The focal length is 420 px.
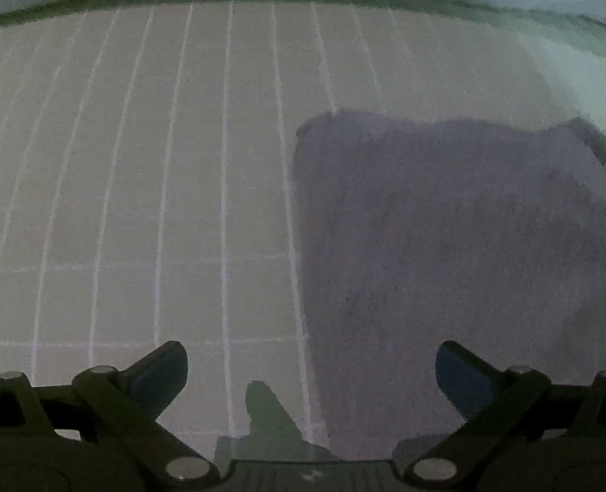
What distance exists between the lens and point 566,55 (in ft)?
1.259

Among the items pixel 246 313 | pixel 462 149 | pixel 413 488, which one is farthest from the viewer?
pixel 462 149

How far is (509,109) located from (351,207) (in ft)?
0.622

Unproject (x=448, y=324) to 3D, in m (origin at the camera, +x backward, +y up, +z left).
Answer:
(-0.231, -0.046, -0.084)

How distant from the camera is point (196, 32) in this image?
0.343m

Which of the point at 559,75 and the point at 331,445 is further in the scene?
the point at 559,75

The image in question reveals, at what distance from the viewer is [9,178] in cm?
26.1

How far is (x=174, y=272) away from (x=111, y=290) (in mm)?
41

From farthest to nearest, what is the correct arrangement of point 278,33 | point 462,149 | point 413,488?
point 278,33 → point 462,149 → point 413,488

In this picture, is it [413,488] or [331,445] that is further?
[331,445]

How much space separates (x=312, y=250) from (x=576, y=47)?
0.442 metres

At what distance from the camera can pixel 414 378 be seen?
8.62 inches

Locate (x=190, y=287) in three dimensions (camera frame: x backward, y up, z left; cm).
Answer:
(-23.9, -2.4, 6.6)

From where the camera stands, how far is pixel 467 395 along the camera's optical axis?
110 mm

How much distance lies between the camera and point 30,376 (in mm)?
204

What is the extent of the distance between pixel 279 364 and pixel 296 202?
4.06 inches

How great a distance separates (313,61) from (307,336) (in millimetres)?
230

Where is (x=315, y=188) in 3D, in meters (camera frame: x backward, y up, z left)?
(-0.274, 0.037, -0.008)

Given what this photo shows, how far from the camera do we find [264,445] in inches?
7.97

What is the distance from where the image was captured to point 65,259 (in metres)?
0.239

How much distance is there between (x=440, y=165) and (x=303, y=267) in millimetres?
120

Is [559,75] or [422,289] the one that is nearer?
[422,289]

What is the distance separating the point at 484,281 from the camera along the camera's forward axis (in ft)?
0.788
